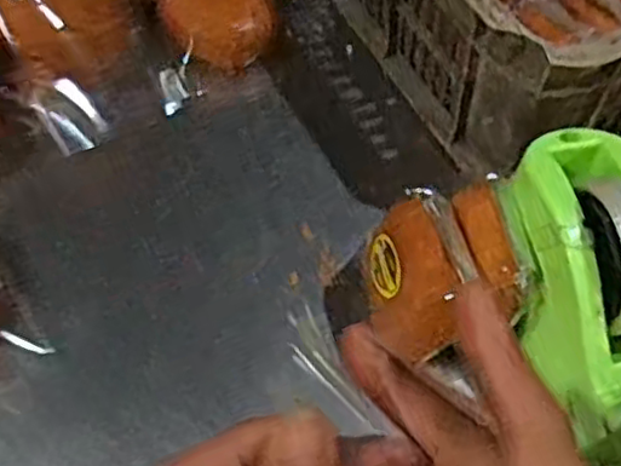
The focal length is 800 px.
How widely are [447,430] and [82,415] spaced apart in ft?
1.04

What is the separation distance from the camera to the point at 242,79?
62.5 centimetres

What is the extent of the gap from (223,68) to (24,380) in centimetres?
27.8

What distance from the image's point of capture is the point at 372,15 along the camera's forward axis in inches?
25.48

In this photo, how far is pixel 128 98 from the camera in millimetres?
612

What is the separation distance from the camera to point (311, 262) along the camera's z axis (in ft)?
1.81

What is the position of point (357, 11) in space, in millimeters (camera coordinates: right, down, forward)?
(38, -177, 655)

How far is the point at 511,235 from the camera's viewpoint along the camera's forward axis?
0.46m

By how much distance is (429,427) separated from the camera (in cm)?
24.2

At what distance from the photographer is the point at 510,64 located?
1.585 ft

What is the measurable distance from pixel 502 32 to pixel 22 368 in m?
0.36

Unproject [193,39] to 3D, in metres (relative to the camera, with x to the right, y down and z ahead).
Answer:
(-0.091, -0.149, 0.626)

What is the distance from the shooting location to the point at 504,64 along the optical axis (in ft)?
1.60

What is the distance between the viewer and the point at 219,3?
2.066ft

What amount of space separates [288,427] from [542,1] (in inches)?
16.61

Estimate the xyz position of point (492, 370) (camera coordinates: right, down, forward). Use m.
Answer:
(0.049, 0.038, 0.215)
